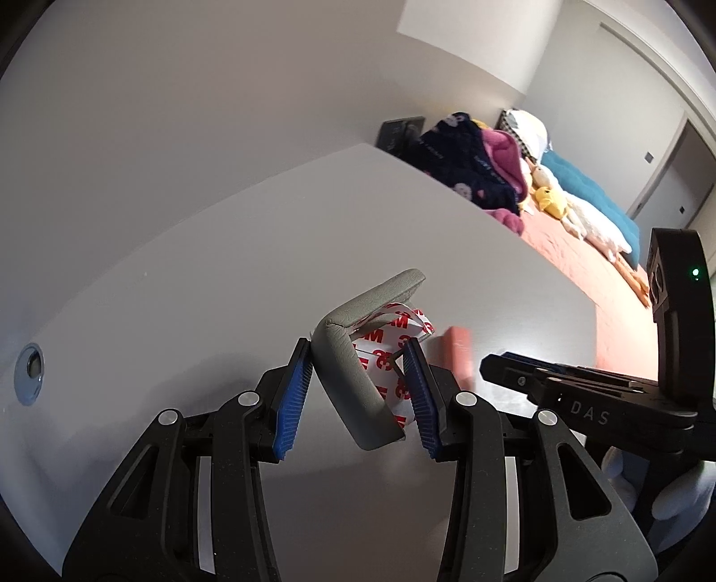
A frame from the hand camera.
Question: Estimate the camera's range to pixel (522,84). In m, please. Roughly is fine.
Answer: 1.39 m

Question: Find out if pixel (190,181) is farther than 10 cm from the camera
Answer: yep

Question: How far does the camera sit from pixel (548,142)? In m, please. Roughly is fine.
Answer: 1.46 m

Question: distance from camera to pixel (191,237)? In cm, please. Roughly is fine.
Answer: 24 cm

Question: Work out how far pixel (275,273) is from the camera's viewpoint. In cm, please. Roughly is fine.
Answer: 24 cm

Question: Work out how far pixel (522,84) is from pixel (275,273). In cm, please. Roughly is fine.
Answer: 232 cm

